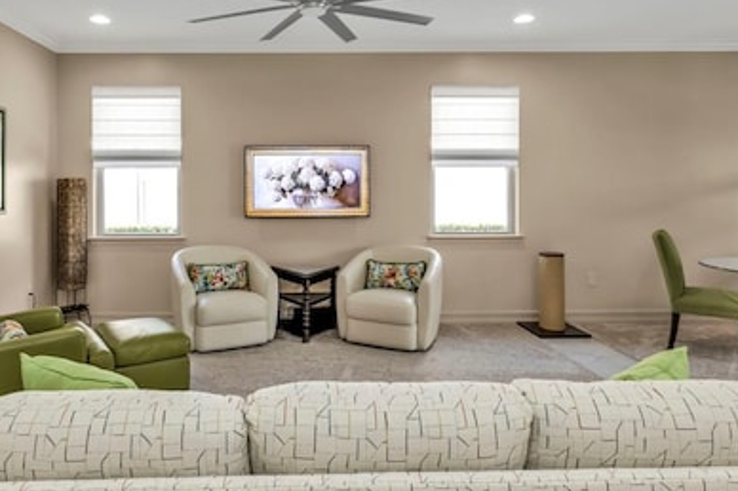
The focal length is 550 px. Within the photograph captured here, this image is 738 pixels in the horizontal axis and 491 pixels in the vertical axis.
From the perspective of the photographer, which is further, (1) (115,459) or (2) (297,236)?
(2) (297,236)

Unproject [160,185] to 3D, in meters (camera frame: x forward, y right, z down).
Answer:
(5.31, -2.11, -0.61)

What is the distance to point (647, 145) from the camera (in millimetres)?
5762

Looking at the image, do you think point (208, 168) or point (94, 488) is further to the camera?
point (208, 168)

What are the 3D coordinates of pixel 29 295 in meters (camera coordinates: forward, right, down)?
(4.60, -3.01, 0.45)

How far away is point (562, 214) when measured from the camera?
18.8 ft

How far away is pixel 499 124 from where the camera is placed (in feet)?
18.5

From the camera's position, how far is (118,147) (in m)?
5.17

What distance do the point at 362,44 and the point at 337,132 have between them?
2.90 feet

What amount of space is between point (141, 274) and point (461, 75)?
148 inches

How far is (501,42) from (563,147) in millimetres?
1215

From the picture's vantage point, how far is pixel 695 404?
145cm

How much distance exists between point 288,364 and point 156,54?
3.25 metres

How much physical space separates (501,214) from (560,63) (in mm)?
1599

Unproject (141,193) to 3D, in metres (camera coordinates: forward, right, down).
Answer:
(5.29, -2.30, -0.53)

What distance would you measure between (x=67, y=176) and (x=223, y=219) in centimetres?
162

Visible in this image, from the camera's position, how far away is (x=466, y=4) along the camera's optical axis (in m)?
4.25

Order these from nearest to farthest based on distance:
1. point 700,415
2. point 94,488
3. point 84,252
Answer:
point 94,488 < point 700,415 < point 84,252

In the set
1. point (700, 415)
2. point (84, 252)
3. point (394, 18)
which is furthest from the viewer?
point (84, 252)

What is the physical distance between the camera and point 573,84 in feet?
18.5

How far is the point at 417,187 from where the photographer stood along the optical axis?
5561 millimetres

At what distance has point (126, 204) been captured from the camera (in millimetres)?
5291
